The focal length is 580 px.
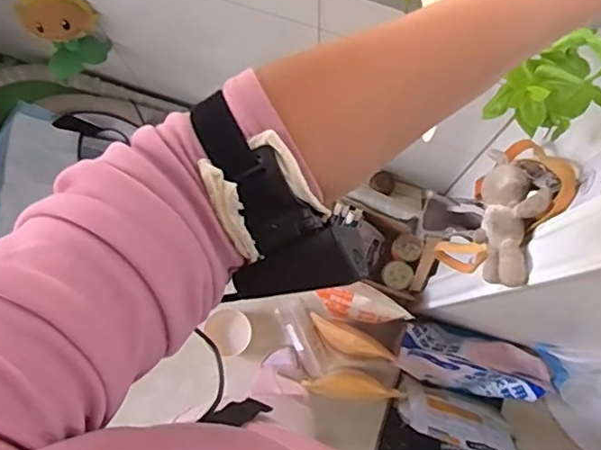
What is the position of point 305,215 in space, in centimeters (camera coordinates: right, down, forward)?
(0.2, -0.5, 30.3)

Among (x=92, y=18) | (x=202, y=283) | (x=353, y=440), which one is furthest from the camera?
(x=353, y=440)

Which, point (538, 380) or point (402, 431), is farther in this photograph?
point (402, 431)

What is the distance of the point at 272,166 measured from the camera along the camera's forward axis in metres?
0.28

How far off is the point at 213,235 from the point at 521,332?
101.5cm

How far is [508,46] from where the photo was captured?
0.28 metres

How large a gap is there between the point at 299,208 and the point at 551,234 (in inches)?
14.21

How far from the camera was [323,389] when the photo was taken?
1.14 metres

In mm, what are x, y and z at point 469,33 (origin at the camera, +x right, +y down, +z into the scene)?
(82, -92, 279)

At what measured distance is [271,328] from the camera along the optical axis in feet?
4.47

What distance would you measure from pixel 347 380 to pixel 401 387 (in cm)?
19.9

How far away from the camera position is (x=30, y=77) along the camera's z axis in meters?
1.41

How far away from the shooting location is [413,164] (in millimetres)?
1398

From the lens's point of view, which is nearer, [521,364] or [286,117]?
[286,117]

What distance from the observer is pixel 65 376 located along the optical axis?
0.23 metres

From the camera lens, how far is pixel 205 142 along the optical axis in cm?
29.2

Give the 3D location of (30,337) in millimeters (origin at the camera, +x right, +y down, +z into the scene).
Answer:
(-101, 42, 215)

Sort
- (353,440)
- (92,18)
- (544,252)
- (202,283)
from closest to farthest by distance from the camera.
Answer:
(202,283)
(544,252)
(92,18)
(353,440)

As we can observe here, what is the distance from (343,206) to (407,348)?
1.109 ft

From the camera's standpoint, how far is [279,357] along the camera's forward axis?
4.404 ft

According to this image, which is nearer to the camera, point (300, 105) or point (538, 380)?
point (300, 105)

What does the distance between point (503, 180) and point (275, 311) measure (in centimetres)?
84.4

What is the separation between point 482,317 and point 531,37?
3.308ft
